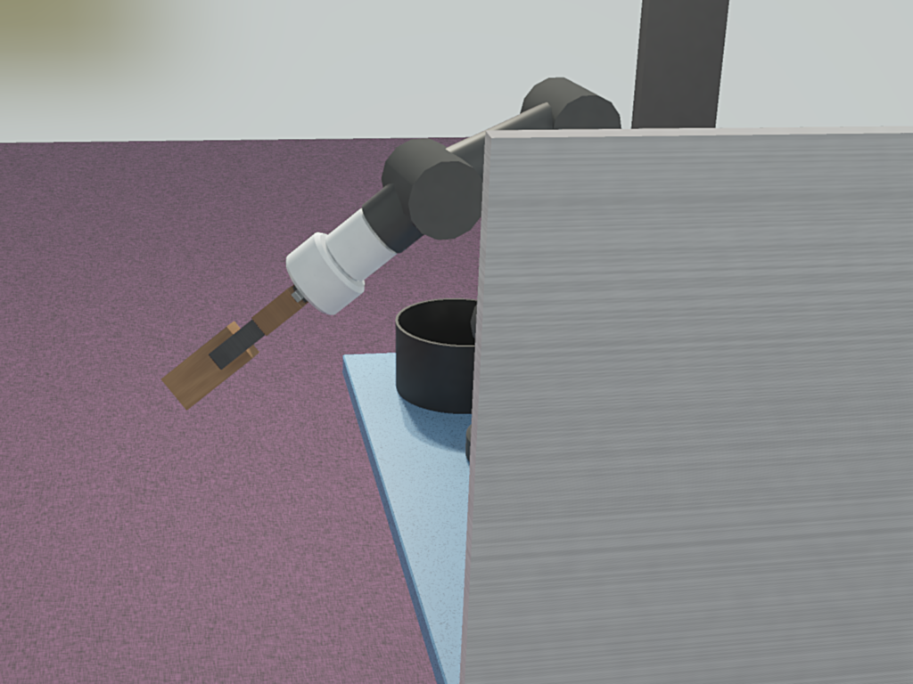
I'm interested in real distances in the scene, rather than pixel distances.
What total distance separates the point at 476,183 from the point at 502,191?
1.455ft

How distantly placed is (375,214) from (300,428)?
2.27 meters

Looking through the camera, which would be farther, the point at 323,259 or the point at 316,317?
the point at 316,317

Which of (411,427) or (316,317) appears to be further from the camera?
(316,317)

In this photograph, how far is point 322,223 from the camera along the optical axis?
17.260 feet

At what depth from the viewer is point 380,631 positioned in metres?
2.88

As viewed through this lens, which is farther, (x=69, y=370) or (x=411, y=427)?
(x=69, y=370)

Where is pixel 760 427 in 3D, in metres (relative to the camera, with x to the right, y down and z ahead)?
(0.239, 0.067, 1.148)

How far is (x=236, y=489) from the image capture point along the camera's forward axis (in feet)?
11.16

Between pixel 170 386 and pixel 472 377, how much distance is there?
1.406 ft

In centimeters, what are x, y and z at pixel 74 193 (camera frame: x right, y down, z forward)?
(-143.6, -55.8, 548.3)

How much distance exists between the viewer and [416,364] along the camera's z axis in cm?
185.8

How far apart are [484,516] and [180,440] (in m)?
2.59

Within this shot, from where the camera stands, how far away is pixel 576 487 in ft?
3.73

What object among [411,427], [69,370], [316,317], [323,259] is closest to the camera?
[323,259]

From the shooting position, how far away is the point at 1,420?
12.093 ft

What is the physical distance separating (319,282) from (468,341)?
525 millimetres

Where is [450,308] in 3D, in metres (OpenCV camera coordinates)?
(-0.008, -0.045, 1.983)

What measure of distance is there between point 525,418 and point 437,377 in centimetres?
74.8

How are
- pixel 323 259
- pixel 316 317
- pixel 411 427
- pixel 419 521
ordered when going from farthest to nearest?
1. pixel 316 317
2. pixel 411 427
3. pixel 419 521
4. pixel 323 259

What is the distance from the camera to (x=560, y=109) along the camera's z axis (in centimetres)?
156.0

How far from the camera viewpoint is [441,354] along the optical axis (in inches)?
72.20

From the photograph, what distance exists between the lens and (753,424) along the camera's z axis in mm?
1146
